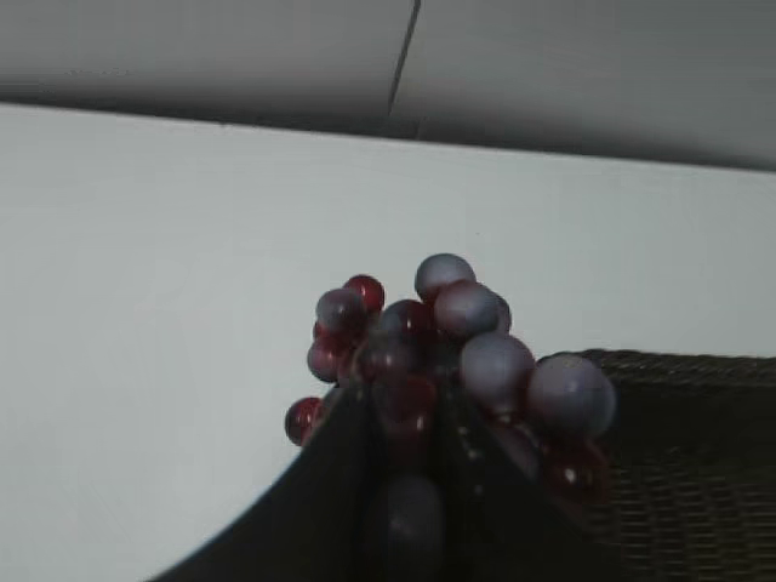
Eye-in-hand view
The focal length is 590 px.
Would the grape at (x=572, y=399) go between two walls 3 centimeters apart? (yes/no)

yes

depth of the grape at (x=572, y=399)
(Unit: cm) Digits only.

11

